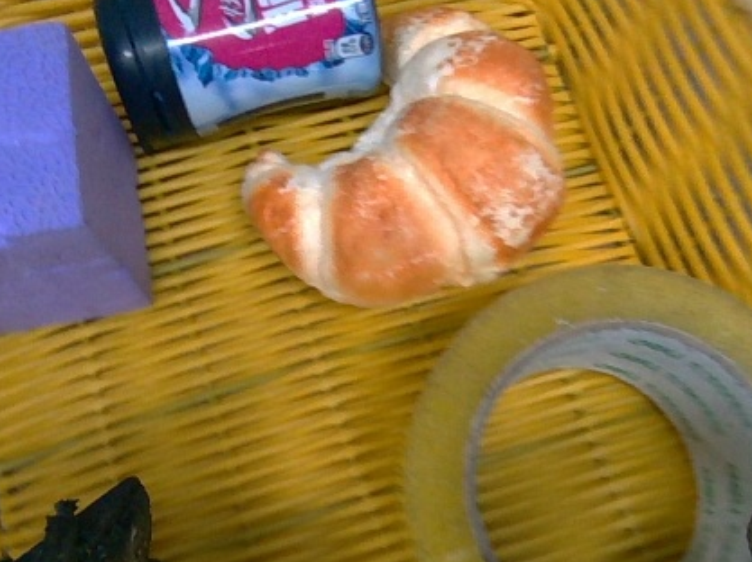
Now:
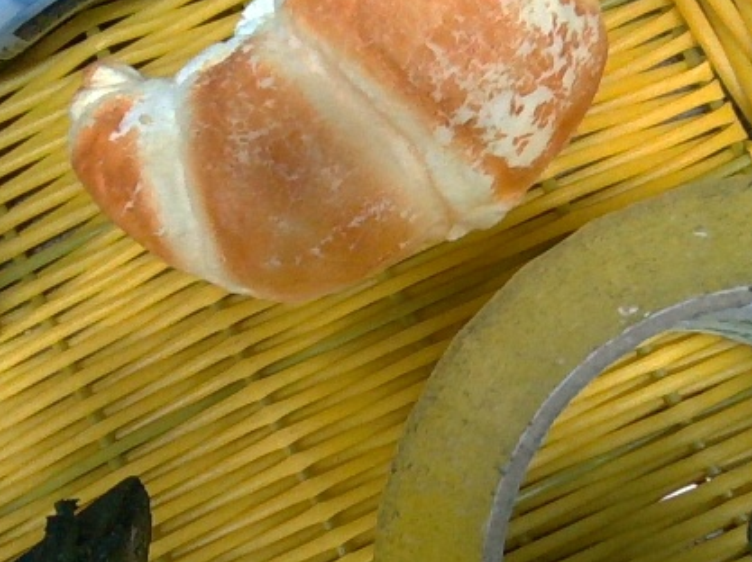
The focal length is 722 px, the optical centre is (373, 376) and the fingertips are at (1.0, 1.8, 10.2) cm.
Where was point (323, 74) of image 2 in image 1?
[413, 178]
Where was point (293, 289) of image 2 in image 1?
[369, 296]
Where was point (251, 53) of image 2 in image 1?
[374, 160]
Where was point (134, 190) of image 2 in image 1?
[288, 221]
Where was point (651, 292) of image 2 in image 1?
[573, 314]
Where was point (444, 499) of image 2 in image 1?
[452, 404]
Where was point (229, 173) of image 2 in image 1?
[353, 220]
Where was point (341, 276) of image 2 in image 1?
[398, 293]
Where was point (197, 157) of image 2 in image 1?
[335, 208]
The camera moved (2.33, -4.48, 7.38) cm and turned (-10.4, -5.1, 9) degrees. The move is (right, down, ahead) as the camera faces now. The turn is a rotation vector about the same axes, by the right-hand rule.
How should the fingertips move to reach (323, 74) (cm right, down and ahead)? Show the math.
Same point in image 1: (413, 178)
Lens distortion: small
Without the rotation = (413, 178) rotated by (10.4, 5.1, -9) degrees = (438, 17)
Disparity in x = 438 - 323 = 115 px
Pixels from centre = 438 - 373 = 65 px
Depth = (focal length * move right - pixels from centre * move ahead) / disparity = (722 * 2.33 - 65 * 7.38) / 115 = (1682.26 - 479.7) / 115 = 1202.56 / 115 = 10.5 cm
Right of the camera = (x - centre x) * depth / focal length = (323 - 373) * 10.5 / 722 = -0.7 cm
Down from the camera = (y - centre y) * depth / focal length = (74 - 376) * 10.5 / 722 = -4.4 cm
Offset = (right, down, depth) - fingertips = (-0.7, -4.4, 10.5) - (1.0, 1.8, 10.2) = (-1.7, -6.2, 0.3) cm
Between the fingers? no
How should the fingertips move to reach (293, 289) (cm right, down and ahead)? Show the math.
Same point in image 1: (369, 296)
Lens distortion: small
Without the rotation = (369, 296) rotated by (10.4, 5.1, -9) degrees = (411, 156)
Disparity in y = 156 - 289 = -133 px
Pixels from centre = 156 - 376 = -220 px
Depth = (focal length * move down - pixels from centre * move ahead) / disparity = (722 * (-4.48) - (-220) * 7.38) / (-133) = (-3234.56 - (-1623.6)) / (-133) = -1610.96 / (-133) = 12.1 cm
Right of the camera = (x - centre x) * depth / focal length = (293 - 373) * 12.1 / 722 = -1.3 cm
Down from the camera = (y - centre y) * depth / focal length = (289 - 376) * 12.1 / 722 = -1.5 cm
Offset = (right, down, depth) - fingertips = (-1.3, -1.5, 12.1) - (1.0, 1.8, 10.2) = (-2.3, -3.3, 1.9) cm
Between the fingers? no
